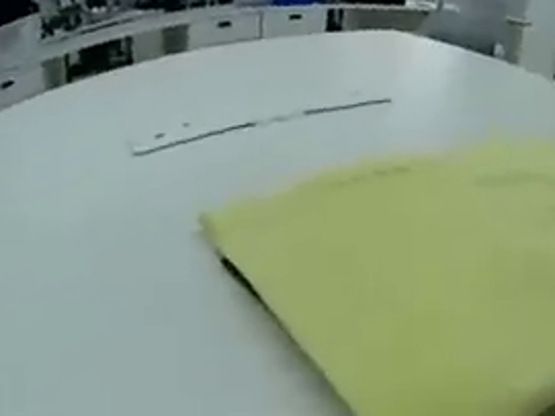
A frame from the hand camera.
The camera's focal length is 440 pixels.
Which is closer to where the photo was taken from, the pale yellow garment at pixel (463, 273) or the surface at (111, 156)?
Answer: the pale yellow garment at pixel (463, 273)
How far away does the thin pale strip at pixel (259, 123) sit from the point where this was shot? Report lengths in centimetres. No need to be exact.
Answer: 44cm
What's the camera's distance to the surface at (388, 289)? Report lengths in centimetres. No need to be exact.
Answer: 20cm
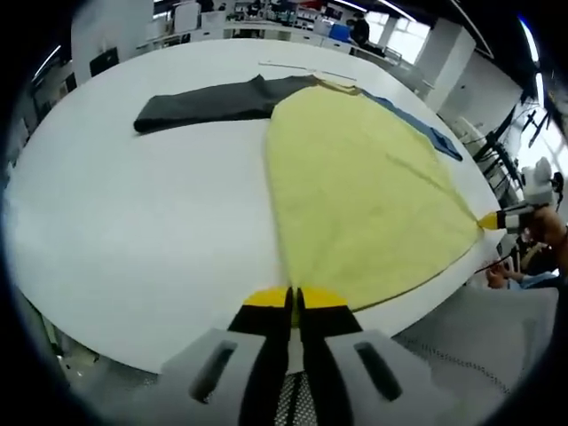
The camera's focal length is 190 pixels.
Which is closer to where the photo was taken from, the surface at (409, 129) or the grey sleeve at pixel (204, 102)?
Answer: the grey sleeve at pixel (204, 102)
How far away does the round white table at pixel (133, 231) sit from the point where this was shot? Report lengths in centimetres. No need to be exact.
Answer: 12cm
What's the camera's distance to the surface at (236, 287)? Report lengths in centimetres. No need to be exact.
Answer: 12cm
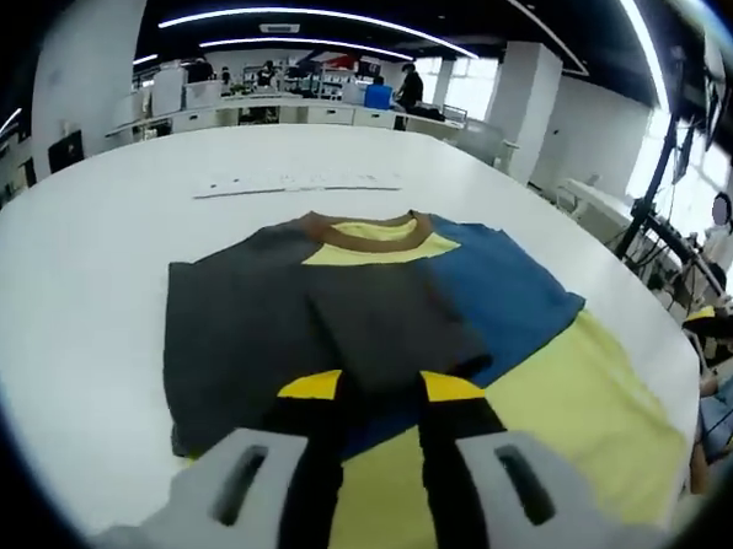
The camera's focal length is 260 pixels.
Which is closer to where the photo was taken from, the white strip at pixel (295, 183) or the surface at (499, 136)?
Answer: the white strip at pixel (295, 183)
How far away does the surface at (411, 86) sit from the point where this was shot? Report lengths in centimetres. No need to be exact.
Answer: 353cm
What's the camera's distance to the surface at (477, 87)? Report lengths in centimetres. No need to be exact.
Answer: 412cm
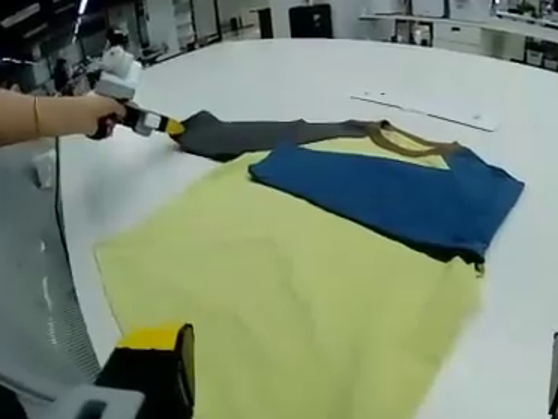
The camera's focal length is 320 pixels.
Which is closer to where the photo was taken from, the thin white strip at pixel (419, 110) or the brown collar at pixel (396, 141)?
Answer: the brown collar
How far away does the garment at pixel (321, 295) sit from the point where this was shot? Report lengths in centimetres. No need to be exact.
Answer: 24cm
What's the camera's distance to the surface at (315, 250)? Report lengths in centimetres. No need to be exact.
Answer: 29cm
